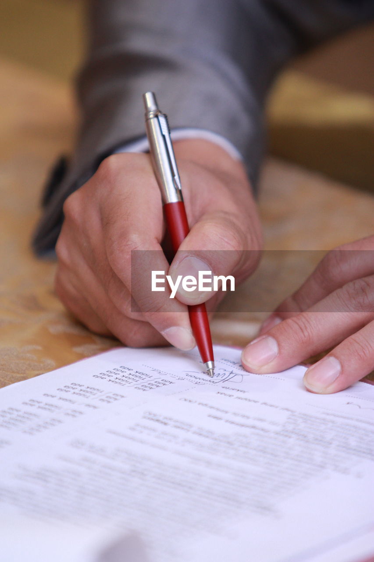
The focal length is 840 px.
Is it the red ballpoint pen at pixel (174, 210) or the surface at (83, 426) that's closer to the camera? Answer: The nearer one is the surface at (83, 426).
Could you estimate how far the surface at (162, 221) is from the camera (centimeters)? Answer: I'd estimate 36.0 centimeters.
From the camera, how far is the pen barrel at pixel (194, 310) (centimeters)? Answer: 34.6 centimeters from the camera.
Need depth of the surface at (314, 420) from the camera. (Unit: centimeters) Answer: Approximately 30.4 centimeters.
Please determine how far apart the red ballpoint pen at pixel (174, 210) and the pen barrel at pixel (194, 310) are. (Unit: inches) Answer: My estimate is 1.7 inches.
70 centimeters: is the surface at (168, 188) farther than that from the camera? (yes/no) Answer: No.
